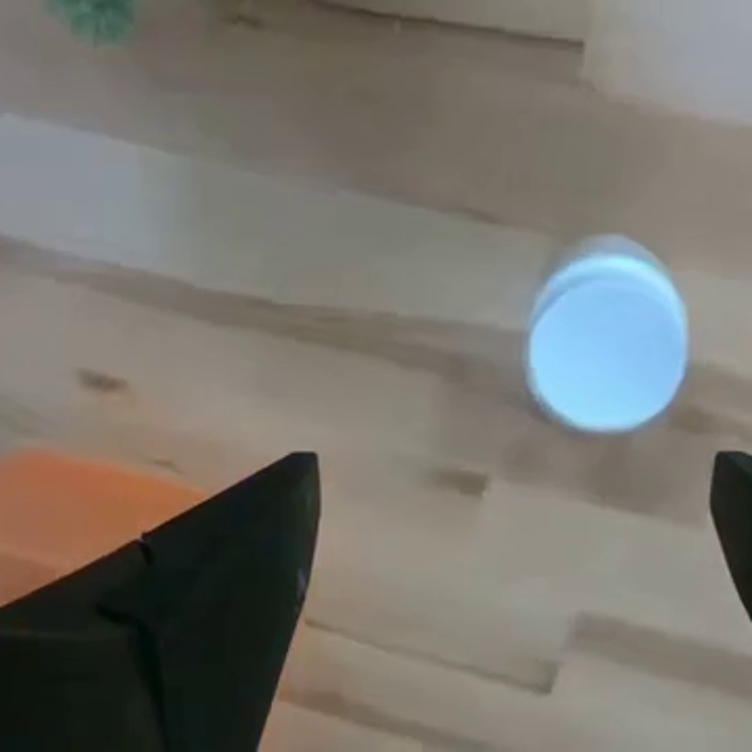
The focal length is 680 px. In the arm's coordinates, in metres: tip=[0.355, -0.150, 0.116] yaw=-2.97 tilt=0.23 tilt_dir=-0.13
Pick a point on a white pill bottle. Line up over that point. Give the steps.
White pill bottle: pixel (608, 326)
Going straight down, the gripper lands at: (561, 390)
Error right in the image ≈ 0.010 m
Error up in the image ≈ 0.015 m
Image right, in the arm's axes = (cos(yaw), sin(yaw)) = (cos(-2.97), sin(-2.97)) = (-0.985, -0.171)
Image up, in the arm's axes = (-sin(yaw), cos(yaw)) = (0.171, -0.985)
Move = error right × image right + error up × image up = 0.010 × (-0.985, -0.171) + 0.015 × (0.171, -0.985) = (-0.007, -0.016) m
Target = tip + move = (0.355, -0.150) + (-0.007, -0.016) = (0.348, -0.166) m
Distance to move = √((-0.007)² + (-0.016)²) = 0.017 m
Lined up to begin with (within 0.02 m)? 0.017 < 0.02, so yes
